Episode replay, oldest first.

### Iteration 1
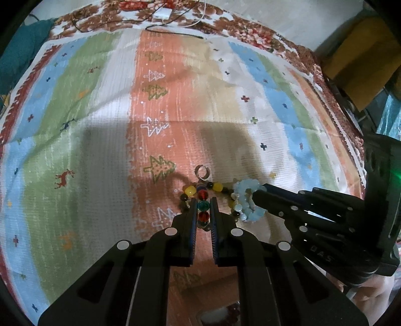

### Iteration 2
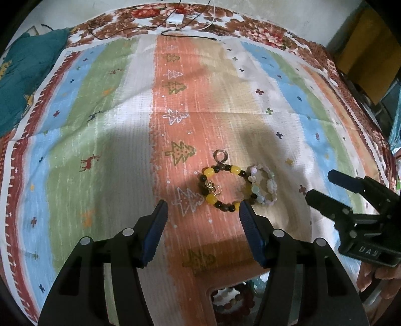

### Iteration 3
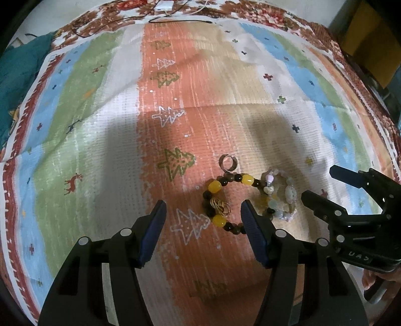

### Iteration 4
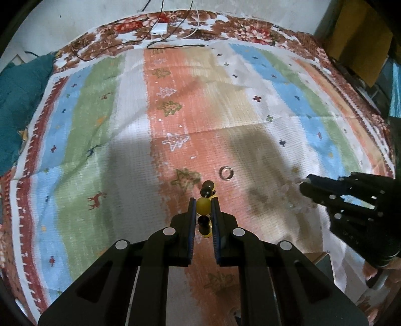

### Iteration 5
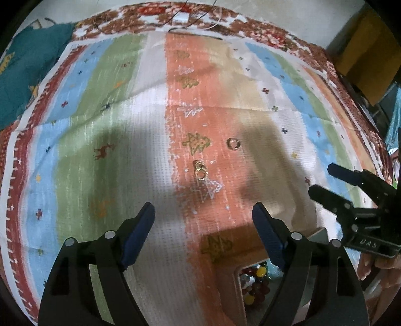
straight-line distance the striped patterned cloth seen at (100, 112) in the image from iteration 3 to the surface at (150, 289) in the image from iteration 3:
22.2 centimeters
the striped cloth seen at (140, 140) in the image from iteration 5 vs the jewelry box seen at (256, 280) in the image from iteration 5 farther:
the striped cloth
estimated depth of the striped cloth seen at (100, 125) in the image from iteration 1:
18.2 centimeters
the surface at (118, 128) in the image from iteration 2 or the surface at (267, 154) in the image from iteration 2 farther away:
the surface at (267, 154) in the image from iteration 2
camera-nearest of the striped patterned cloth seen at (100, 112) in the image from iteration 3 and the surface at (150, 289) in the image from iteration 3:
the surface at (150, 289) in the image from iteration 3
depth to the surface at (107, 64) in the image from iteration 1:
23.0 centimeters
